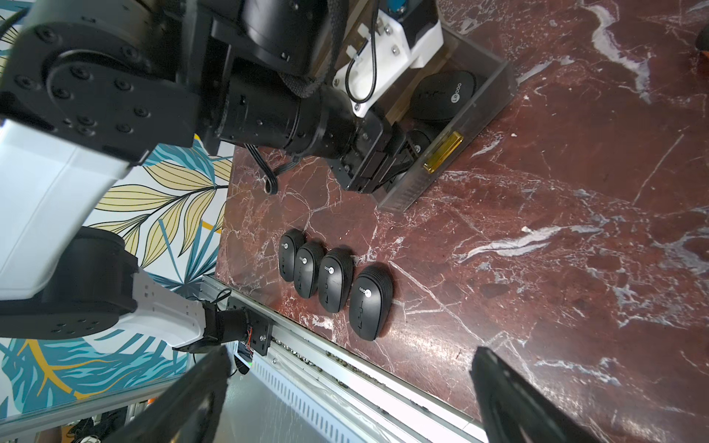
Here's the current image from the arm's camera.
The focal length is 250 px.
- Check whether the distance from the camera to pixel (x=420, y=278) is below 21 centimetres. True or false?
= false
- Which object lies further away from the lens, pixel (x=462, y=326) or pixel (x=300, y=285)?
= pixel (x=300, y=285)
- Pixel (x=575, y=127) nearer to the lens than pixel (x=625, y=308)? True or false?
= false
